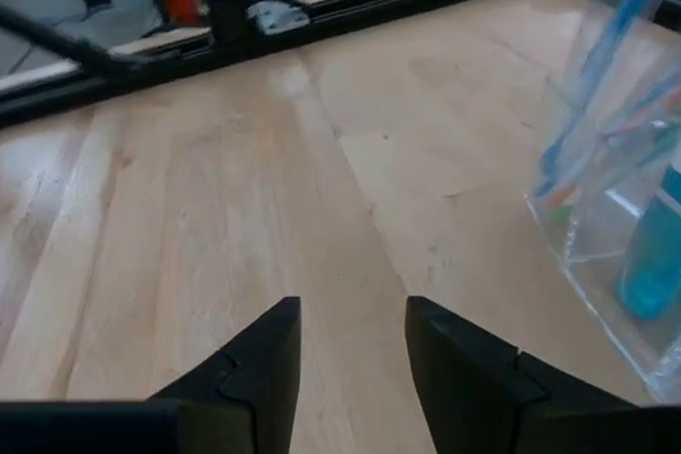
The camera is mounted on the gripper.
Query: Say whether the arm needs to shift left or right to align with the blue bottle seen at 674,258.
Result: For the blue bottle seen at 674,258, it's right.
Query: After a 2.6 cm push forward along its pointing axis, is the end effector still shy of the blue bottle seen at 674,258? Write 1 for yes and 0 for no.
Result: 1
